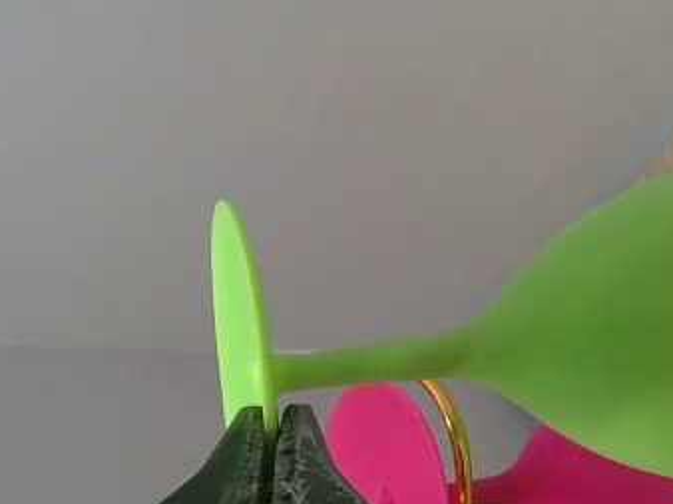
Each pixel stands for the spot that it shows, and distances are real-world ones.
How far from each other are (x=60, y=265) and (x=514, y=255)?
332 mm

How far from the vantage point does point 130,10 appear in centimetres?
37.5

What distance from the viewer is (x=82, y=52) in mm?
384

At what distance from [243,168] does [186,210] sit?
46mm

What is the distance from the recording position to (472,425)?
634 mm

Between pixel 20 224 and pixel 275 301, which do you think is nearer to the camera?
pixel 20 224

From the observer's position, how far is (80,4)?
14.40 inches

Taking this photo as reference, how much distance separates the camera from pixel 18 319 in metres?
0.511

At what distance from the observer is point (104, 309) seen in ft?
1.722

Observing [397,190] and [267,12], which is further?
[397,190]

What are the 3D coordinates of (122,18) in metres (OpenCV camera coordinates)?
(-0.103, -0.112, 0.376)

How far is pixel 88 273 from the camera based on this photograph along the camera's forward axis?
19.56 inches

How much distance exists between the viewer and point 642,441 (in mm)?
163

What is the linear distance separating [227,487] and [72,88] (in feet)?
1.120

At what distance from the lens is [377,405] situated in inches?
9.12

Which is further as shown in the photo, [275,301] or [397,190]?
[275,301]

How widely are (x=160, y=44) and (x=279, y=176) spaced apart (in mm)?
117

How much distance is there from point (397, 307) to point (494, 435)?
13.6 centimetres

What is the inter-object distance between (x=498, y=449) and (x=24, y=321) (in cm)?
37.6

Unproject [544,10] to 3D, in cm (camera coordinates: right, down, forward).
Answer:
(11.5, -13.3, 43.6)

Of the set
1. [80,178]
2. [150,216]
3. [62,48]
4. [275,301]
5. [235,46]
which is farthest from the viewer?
[275,301]

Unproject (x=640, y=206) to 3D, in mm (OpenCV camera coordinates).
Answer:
(67, -10, 172)

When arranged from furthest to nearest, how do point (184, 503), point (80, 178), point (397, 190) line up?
point (397, 190) > point (80, 178) > point (184, 503)
